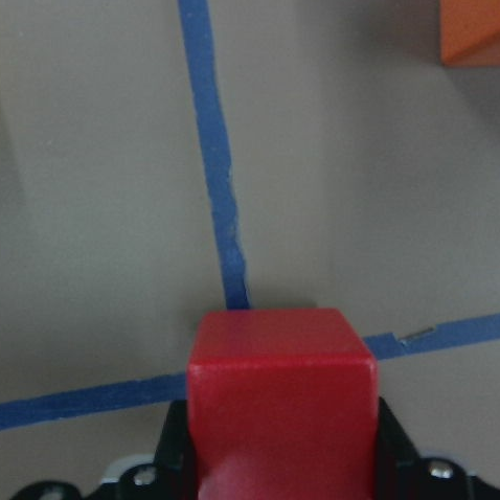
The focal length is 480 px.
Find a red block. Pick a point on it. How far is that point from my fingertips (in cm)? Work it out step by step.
Where the fingertips would meet: at (275, 424), depth ≈ 16.0 cm
Red block: at (282, 380), depth ≈ 12.4 cm
Forward = object depth - fingertip depth = 12.4 - 16.0 = -3.6 cm
Right of the fingertips ≈ -0.1 cm
Down from the fingertips ≈ -2.4 cm
Distance = √(forward² + right² + down²) = √((-3.6)² + (-0.1)² + (-2.4)²) = 4.3 cm
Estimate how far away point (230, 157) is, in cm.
16.9
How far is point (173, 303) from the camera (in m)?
0.17
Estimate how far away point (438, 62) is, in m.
0.17
